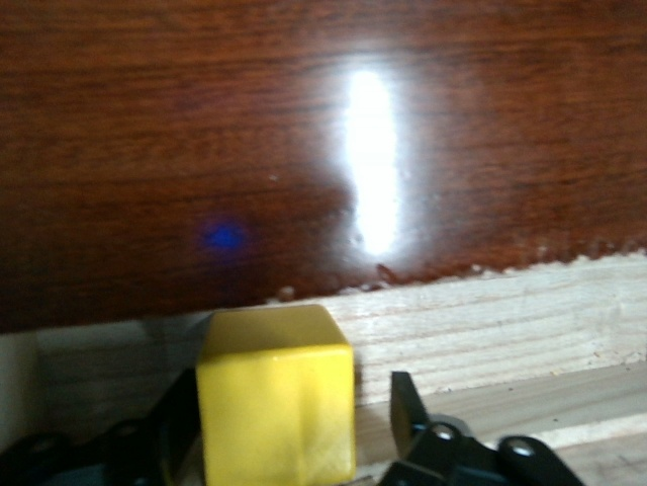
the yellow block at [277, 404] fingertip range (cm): 5.7
